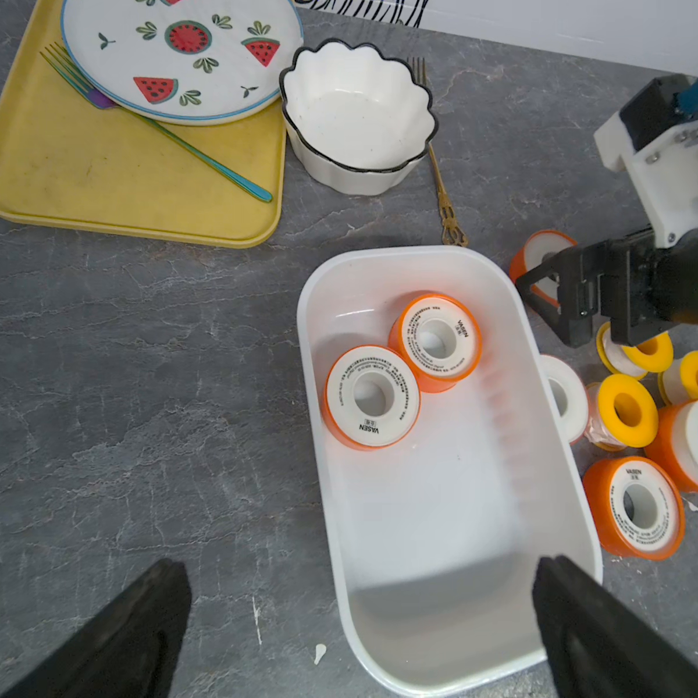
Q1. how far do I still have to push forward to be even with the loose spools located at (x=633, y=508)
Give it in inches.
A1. 6.7 inches

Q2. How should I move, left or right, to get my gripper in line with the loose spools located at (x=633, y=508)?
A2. right

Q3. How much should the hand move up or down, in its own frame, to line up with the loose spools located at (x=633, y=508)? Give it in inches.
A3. 6.5 inches down

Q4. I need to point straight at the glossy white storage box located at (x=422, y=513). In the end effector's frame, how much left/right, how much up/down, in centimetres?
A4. 4.6 centimetres to the right / 14.0 centimetres down

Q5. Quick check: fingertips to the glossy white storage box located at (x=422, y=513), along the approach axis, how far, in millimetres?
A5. 143 millimetres

